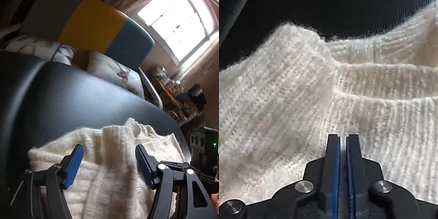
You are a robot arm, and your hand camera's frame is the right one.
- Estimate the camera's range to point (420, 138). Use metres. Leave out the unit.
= 0.109
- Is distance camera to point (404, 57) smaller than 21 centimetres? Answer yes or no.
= Yes.
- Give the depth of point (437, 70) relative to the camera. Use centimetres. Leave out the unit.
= 11.5
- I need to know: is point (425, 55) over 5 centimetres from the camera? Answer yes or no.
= Yes.
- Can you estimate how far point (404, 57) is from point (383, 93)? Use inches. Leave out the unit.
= 1.0
